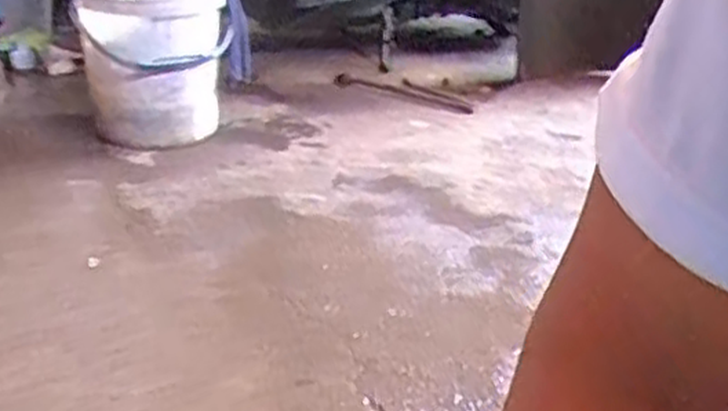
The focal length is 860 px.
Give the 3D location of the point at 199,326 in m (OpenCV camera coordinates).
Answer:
(-0.222, 0.163, 1.164)

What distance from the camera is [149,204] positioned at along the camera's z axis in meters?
1.49

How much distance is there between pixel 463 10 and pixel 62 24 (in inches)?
46.99

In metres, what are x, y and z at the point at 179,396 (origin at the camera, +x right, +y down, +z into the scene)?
(-0.218, 0.226, 1.023)

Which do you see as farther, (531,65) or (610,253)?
(531,65)

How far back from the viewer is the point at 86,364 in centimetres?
108.2

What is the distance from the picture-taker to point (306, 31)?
2152 mm

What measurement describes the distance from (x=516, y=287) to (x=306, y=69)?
928 mm

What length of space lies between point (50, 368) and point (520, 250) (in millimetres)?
745

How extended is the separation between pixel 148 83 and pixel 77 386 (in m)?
0.73

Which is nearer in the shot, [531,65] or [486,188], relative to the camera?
[486,188]

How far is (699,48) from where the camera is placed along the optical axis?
272 millimetres

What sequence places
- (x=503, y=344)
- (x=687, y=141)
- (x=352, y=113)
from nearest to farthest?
(x=687, y=141) → (x=503, y=344) → (x=352, y=113)

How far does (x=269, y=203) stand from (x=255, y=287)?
0.21 meters

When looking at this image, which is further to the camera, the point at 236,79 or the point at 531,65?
the point at 531,65

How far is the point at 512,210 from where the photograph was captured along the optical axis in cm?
155.5

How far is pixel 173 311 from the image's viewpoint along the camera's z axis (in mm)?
1189

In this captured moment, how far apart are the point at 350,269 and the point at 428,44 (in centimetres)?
126.4

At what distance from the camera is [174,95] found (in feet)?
5.51

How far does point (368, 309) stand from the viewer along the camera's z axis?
1.23 metres

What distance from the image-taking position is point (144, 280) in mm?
1276

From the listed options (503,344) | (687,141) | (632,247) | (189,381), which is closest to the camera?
(687,141)

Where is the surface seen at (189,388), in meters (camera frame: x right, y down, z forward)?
(-0.210, 0.220, 1.039)
